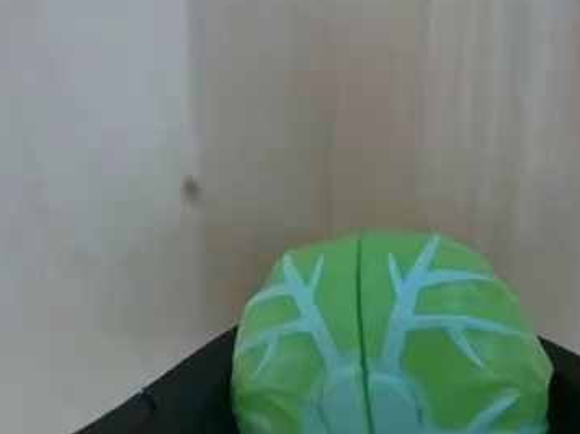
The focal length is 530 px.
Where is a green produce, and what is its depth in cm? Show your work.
Pixel: (384, 380)
Endpoints: (231, 382), (549, 382)
Span in the image = 549 − 231 = 318 px
Real span ≈ 4.8 cm
Depth = focal length × real span / span in the image = 530 × 4.8 / 318 = 8.0 cm
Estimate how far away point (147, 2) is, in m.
0.100
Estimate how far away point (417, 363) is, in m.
0.076
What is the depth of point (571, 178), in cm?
11.1
